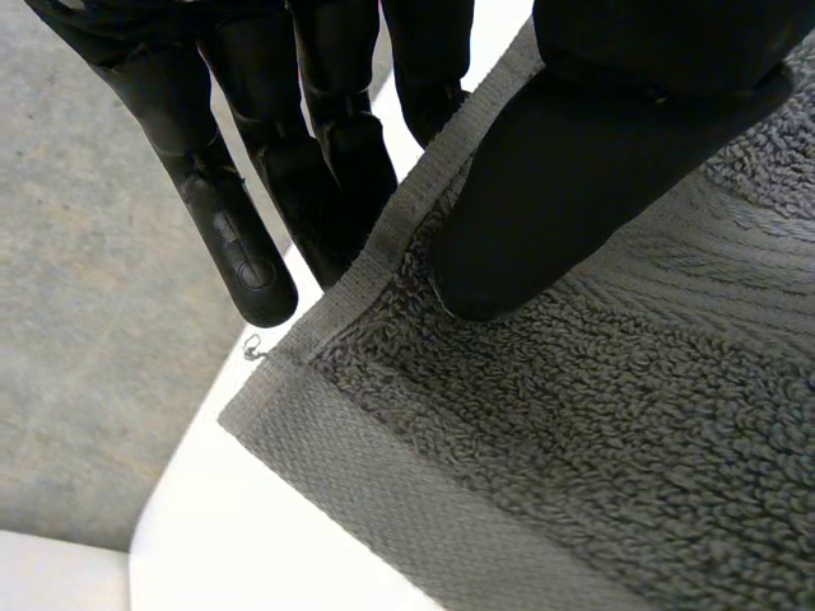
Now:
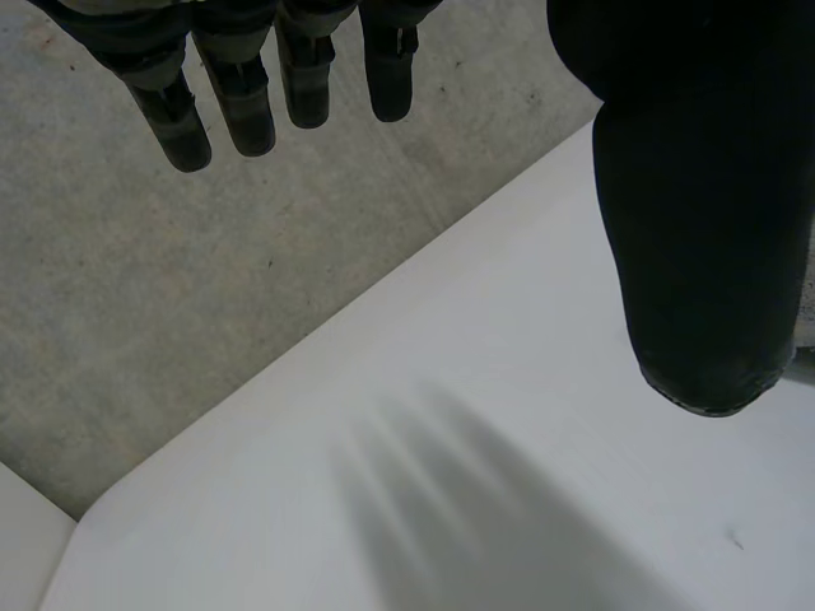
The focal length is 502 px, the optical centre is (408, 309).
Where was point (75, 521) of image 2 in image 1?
[125, 552]
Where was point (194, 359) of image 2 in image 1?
[167, 346]
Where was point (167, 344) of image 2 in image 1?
[130, 342]
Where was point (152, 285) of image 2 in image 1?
[81, 286]
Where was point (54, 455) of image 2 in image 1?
[68, 501]
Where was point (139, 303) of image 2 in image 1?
[77, 311]
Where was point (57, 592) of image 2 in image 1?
out of view
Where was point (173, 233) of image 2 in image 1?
[76, 219]
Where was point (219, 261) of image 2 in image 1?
[143, 231]
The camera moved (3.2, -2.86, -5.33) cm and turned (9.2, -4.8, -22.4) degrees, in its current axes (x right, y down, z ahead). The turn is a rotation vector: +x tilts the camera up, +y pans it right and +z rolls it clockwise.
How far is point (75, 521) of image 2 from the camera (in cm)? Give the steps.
Match in image 1: (125, 552)
Lens distortion: small
Without the rotation = (125, 552) rotated by (-9.2, 4.8, 22.4) degrees = (72, 516)
Parallax in y = 516 - 521 = -5 px, too small to triangulate
Estimated depth ≈ 57.3 cm
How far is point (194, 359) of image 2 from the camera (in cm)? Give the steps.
Match in image 1: (167, 346)
Lens distortion: small
Without the rotation = (167, 346) rotated by (-9.2, 4.8, 22.4) degrees = (203, 338)
Parallax in y = 338 - 359 = -21 px
Pixels from centre = 338 - 309 = 29 px
Depth = (focal length · move down - pixels from centre · move ahead) / parallax = (502 · (-2.86) - 29 · (-5.33)) / (-21) = (-1435.72 - (-154.57)) / (-21) = -1281.15 / (-21) = 61.0 cm
